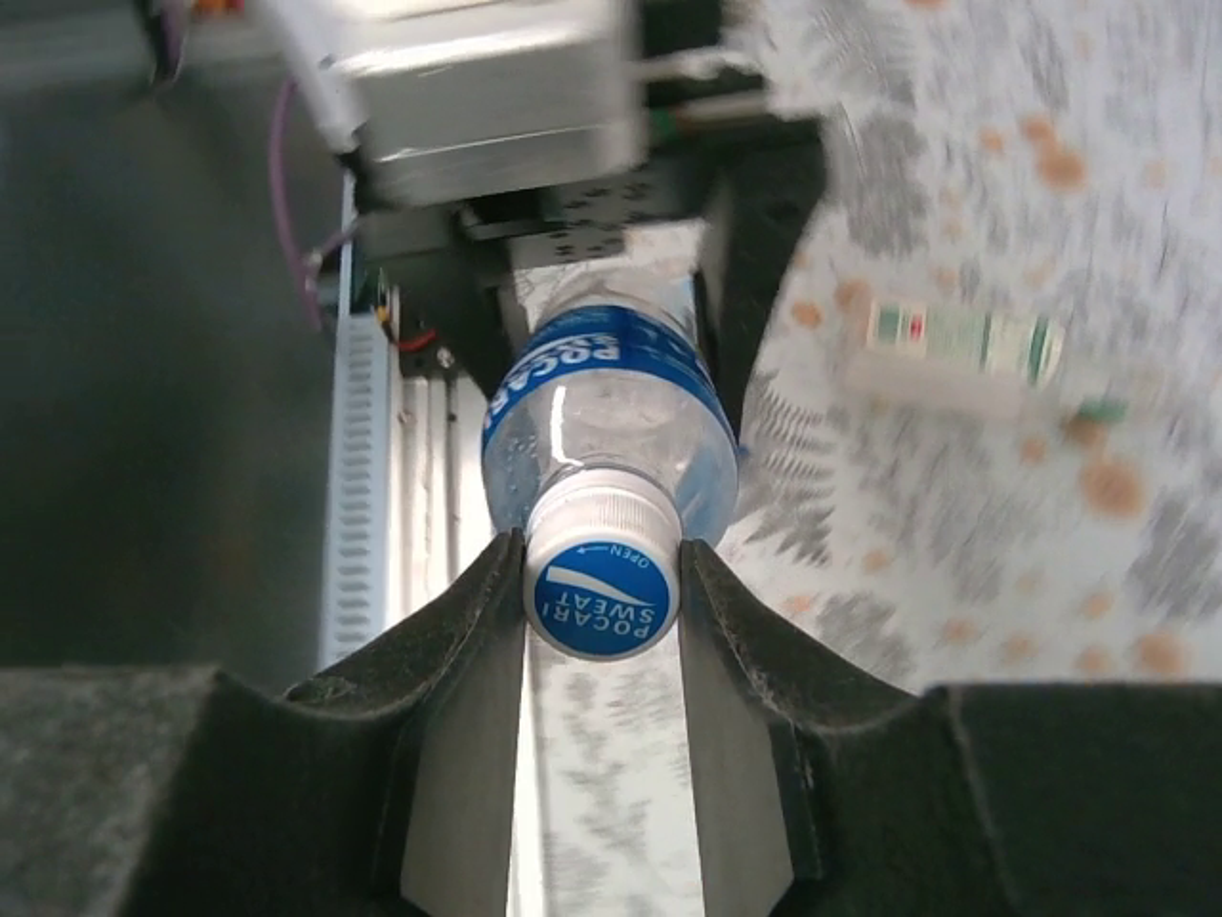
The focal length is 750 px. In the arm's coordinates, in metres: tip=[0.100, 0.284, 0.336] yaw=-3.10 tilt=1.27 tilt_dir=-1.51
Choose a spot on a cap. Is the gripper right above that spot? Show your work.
Cap: pixel (602, 595)
Where the gripper would land: (605, 552)
Gap right in the picture ≈ 0.001 m
Gap up in the picture ≈ -0.016 m
Picture right, in the arm's axes = (cos(yaw), sin(yaw)) = (cos(-3.10), sin(-3.10)) = (-0.999, -0.042)
Picture up, in the arm's axes = (-sin(yaw), cos(yaw)) = (0.042, -0.999)
Move = gap right × picture right + gap up × picture up = 0.001 × (-0.999, -0.042) + (-0.016) × (0.042, -0.999) = (-0.002, 0.016) m
Goal = tip + move = (0.100, 0.284) + (-0.002, 0.016) = (0.098, 0.300) m
Length of the move = √((-0.002)² + 0.016²) = 0.016 m
Lined up (within 0.02 m)? 0.016 < 0.02, so yes
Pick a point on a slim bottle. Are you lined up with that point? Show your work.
Slim bottle: pixel (965, 344)
Where the gripper would land: (605, 552)
Gap right in the picture ≈ 0.204 m
Gap up in the picture ≈ 0.203 m
Picture right, in the arm's axes = (cos(yaw), sin(yaw)) = (cos(-3.10), sin(-3.10)) = (-0.999, -0.042)
Picture up, in the arm's axes = (-sin(yaw), cos(yaw)) = (0.042, -0.999)
Move = gap right × picture right + gap up × picture up = 0.204 × (-0.999, -0.042) + 0.203 × (0.042, -0.999) = (-0.195, -0.211) m
Goal = tip + move = (0.100, 0.284) + (-0.195, -0.211) = (-0.095, 0.073) m
Length of the move = √((-0.195)² + (-0.211)²) = 0.287 m
Lined up (within 0.02 m)? 0.287 ≥ 0.02, so no
